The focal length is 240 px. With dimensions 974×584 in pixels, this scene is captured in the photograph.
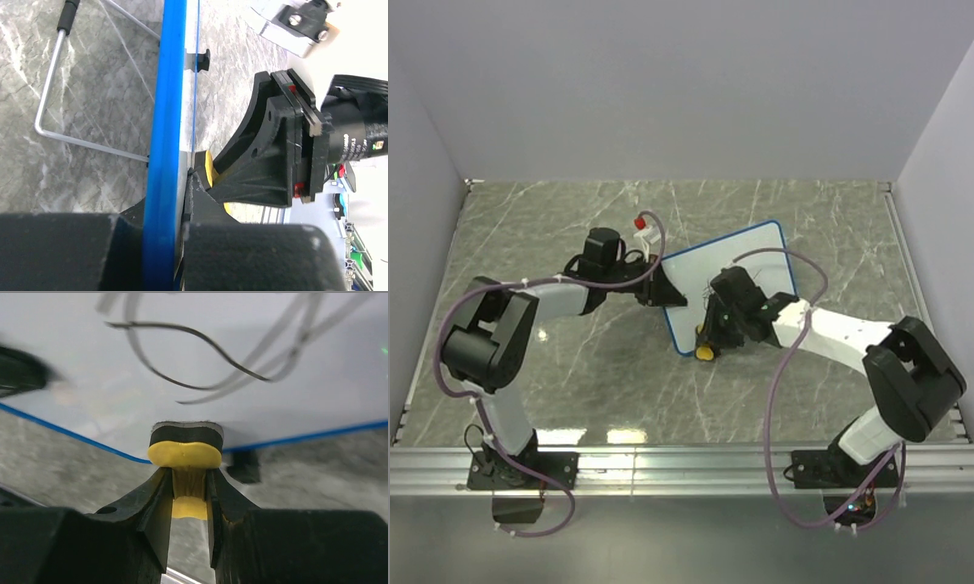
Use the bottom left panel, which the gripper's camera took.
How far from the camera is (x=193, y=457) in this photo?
0.385 feet

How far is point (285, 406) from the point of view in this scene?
0.340 ft

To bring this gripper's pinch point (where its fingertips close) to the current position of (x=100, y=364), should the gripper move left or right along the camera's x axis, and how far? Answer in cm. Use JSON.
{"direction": "left", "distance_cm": 3.1}

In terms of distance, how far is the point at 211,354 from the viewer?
80 millimetres

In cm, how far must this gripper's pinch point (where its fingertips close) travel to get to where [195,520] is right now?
10.9

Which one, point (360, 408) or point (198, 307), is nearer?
point (198, 307)

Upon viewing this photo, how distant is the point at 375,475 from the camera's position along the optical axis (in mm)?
145

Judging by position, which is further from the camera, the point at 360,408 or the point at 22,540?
the point at 360,408

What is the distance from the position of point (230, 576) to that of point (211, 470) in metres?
0.065

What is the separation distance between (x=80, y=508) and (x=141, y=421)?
282mm

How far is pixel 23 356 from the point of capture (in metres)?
0.080

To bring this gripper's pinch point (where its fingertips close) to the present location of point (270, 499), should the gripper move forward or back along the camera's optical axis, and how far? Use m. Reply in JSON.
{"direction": "forward", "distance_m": 0.037}

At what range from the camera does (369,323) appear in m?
0.067

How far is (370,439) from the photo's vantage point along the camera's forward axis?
5.42 inches

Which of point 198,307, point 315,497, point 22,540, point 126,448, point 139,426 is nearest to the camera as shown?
point 22,540

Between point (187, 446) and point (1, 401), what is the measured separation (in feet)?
0.294

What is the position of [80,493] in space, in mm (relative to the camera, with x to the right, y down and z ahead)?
(-160, 76, 319)

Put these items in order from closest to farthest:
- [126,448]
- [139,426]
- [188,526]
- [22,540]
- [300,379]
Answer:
[22,540] → [300,379] → [139,426] → [126,448] → [188,526]

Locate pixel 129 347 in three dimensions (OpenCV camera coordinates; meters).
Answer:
(-0.023, -0.030, 0.079)

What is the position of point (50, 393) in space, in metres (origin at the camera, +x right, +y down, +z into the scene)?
(-0.065, -0.019, 0.103)

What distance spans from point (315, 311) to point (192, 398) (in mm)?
53

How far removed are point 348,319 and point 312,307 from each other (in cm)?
1.2

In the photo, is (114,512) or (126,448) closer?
(114,512)

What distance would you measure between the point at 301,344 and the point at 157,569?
0.094 metres

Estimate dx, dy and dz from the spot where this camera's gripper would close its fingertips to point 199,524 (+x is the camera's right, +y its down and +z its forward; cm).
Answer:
(0.6, 6.9, 8.7)

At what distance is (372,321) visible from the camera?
0.066 metres

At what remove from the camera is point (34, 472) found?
35.5 centimetres
